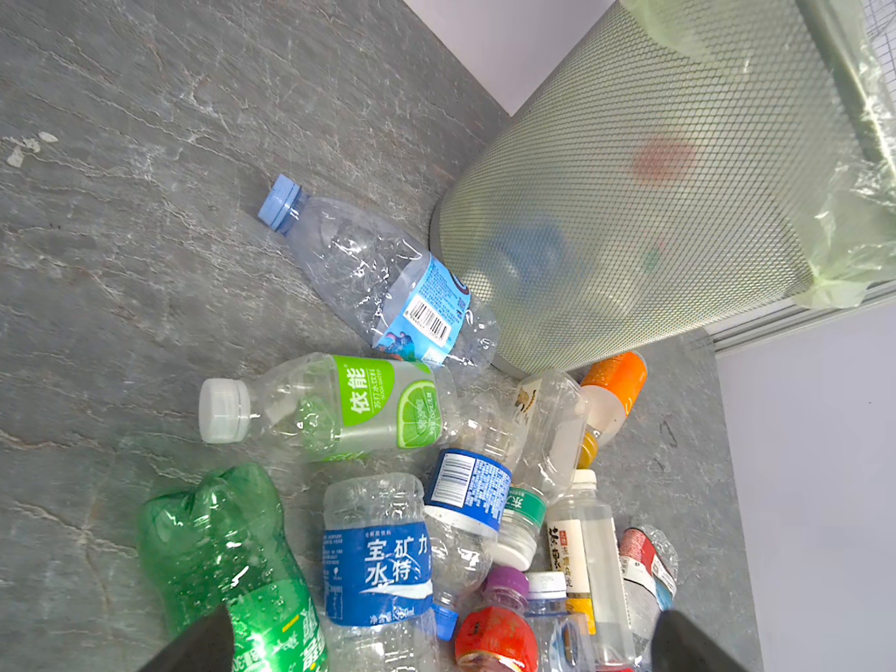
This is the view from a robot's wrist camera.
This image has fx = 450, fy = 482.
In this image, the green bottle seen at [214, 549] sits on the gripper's left.
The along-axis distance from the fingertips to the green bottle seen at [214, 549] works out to 8.4 centimetres.
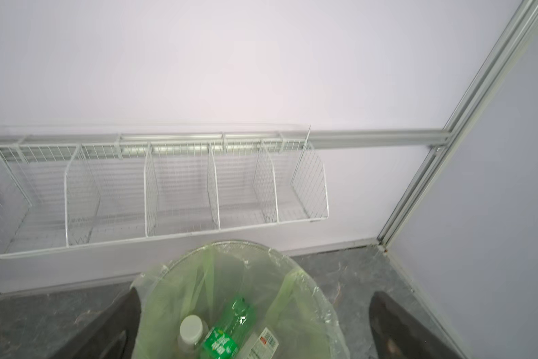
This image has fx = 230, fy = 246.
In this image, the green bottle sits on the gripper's left.
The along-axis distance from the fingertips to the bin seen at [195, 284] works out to 23.2 centimetres.
